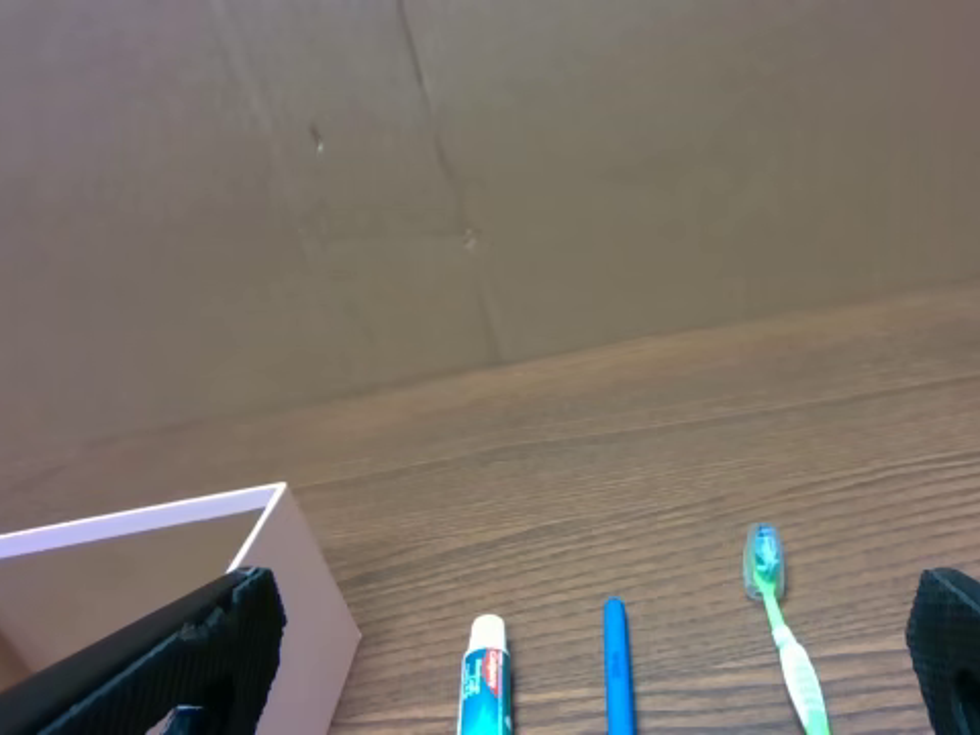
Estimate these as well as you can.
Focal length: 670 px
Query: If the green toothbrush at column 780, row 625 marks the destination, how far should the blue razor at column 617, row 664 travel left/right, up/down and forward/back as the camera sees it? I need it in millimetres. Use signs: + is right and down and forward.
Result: [75, -14, 8]
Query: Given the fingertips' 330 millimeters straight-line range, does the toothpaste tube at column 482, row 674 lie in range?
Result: yes
